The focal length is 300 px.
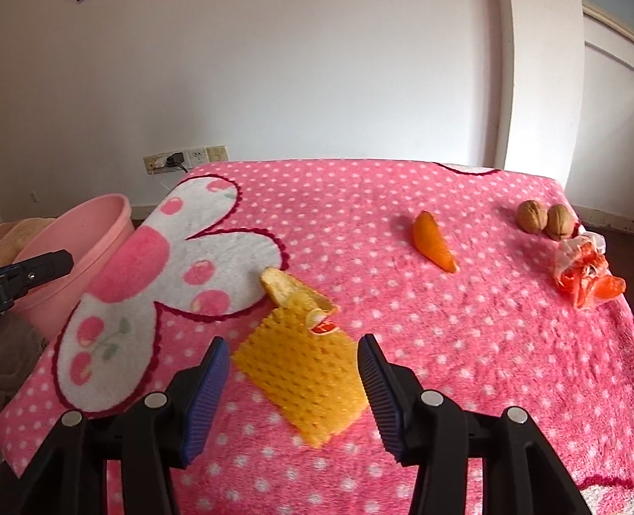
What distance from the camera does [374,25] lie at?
69.3 centimetres

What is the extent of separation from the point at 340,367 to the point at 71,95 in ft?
5.383

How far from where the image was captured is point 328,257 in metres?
0.250

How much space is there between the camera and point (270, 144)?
1.023 metres

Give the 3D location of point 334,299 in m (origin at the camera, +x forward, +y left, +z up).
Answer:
(0.214, -0.013, -0.030)

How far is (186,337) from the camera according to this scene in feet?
0.643

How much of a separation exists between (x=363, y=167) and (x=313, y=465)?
1.035ft

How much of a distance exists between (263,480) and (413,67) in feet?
3.291

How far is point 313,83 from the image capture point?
2.802ft

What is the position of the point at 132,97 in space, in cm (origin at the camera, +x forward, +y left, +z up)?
(93.6, 74.3, 67.0)

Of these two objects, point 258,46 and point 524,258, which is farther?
point 258,46

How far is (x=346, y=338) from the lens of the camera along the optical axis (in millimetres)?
152

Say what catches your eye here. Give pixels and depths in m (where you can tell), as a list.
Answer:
- pink dotted blanket [469,351]: 0.167 m
- orange peel wedge [433,242]: 0.227 m
- yellow foam fruit net [306,373]
- crumpled red-white wrapper [584,272]

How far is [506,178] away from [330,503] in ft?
1.231

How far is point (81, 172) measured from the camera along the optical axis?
122.6 cm

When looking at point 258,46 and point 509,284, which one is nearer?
point 509,284

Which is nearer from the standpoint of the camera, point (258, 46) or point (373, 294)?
point (373, 294)

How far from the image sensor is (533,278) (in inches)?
8.07
